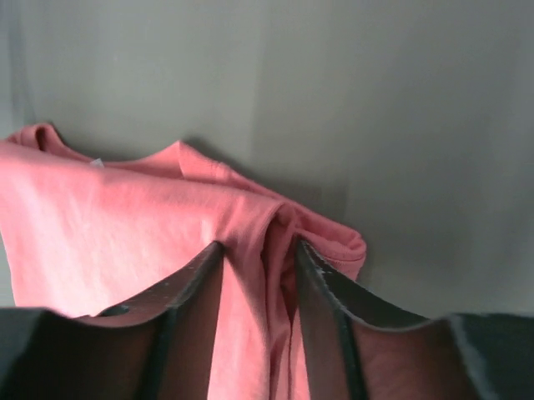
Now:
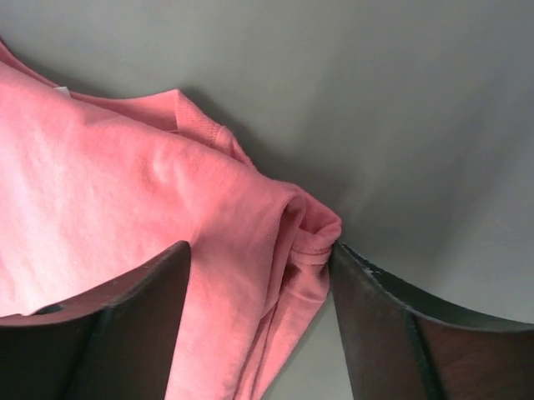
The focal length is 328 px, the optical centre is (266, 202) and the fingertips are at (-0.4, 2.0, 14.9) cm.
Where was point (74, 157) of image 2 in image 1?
[95, 213]
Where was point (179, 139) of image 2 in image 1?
[179, 183]
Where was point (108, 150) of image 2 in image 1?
[120, 201]
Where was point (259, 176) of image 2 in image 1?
[251, 195]
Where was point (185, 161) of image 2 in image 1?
[183, 199]
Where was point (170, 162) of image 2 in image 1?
[168, 203]
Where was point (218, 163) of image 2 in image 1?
[212, 194]
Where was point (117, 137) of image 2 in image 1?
[128, 190]
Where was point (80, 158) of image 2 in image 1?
[99, 213]
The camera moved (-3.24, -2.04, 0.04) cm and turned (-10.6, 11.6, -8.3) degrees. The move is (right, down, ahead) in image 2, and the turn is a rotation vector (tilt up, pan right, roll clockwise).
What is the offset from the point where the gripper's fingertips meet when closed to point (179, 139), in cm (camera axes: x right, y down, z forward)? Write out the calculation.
Same point in image 1: (179, 183)
Lens distortion: small
Without the rotation = (179, 183) rotated by (10.6, -11.6, 8.3) degrees = (107, 97)
Disparity in x = 107 - 179 = -72 px
Pixels from centre = 107 - 266 = -159 px
Depth = (focal length * move right - pixels from centre * move ahead) / disparity = (328 * (-3.24) - (-159) * 0.04) / (-72) = (-1062.72 - (-6.36)) / (-72) = -1056.36 / (-72) = 14.7 cm
Right of the camera = (x - centre x) * depth / focal length = (179 - 266) * 14.7 / 328 = -3.9 cm
Down from the camera = (y - centre y) * depth / focal length = (139 - 202) * 14.7 / 328 = -2.8 cm
Offset = (right, down, depth) - fingertips = (-3.9, -2.8, 14.7) - (-0.4, 2.0, 14.9) = (-3.5, -4.8, -0.2) cm
Is that point where the fingertips would close? no
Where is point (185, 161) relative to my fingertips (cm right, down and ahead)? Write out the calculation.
Same point in image 1: (183, 199)
Lens distortion: small
Without the rotation = (183, 199) rotated by (10.6, -11.6, 8.3) degrees = (111, 116)
Disparity in x = 111 - 185 = -74 px
Pixels from centre = 111 - 266 = -155 px
Depth = (focal length * move right - pixels from centre * move ahead) / disparity = (328 * (-3.24) - (-155) * 0.04) / (-74) = (-1062.72 - (-6.2)) / (-74) = -1056.52 / (-74) = 14.3 cm
Right of the camera = (x - centre x) * depth / focal length = (185 - 266) * 14.3 / 328 = -3.5 cm
Down from the camera = (y - centre y) * depth / focal length = (161 - 202) * 14.3 / 328 = -1.8 cm
Offset = (right, down, depth) - fingertips = (-3.5, -1.8, 14.3) - (-0.4, 2.0, 14.9) = (-3.1, -3.8, -0.6) cm
Is that point where the fingertips would close? no
